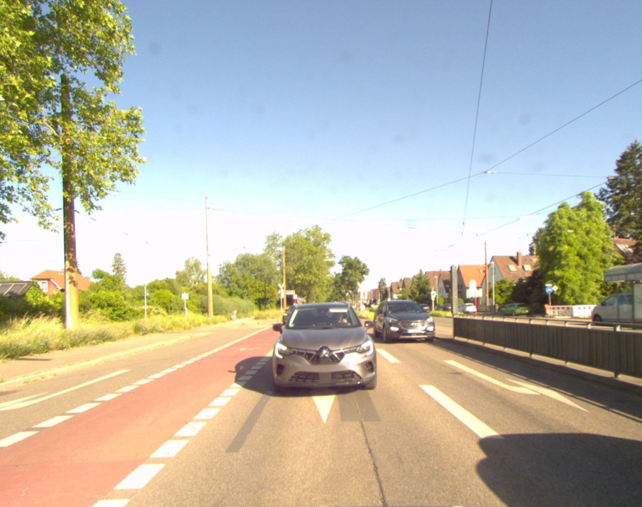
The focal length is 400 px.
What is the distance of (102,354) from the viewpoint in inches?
524

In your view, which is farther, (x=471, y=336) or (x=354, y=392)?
(x=471, y=336)

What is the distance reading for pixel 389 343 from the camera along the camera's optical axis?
1564 centimetres

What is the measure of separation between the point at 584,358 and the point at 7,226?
1516 centimetres

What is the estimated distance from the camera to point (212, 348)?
15347mm

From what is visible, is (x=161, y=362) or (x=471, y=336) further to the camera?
(x=471, y=336)

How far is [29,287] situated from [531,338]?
122ft

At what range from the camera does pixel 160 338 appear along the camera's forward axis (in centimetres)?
1902

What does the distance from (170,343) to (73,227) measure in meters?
6.28

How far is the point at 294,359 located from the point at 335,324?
2254mm

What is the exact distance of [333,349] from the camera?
634cm

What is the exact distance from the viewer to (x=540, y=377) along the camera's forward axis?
7.97 meters

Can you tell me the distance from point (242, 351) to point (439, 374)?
7955mm

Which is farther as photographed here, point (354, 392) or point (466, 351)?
point (466, 351)

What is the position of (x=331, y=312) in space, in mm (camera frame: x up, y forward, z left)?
(-1250, 8098, -232)

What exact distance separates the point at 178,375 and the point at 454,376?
6.52 meters

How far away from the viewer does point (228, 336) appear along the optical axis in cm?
2089

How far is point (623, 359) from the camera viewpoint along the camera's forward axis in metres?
6.50

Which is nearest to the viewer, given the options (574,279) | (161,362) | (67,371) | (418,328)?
(67,371)

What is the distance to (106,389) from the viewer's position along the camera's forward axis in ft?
26.9

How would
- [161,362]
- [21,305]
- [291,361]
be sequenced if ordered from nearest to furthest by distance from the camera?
[291,361] → [161,362] → [21,305]

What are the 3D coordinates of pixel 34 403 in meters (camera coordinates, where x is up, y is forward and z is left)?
(-2.79, 7.09, 5.28)

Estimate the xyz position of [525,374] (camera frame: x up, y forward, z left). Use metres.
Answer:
(-2.65, 8.31, -4.45)
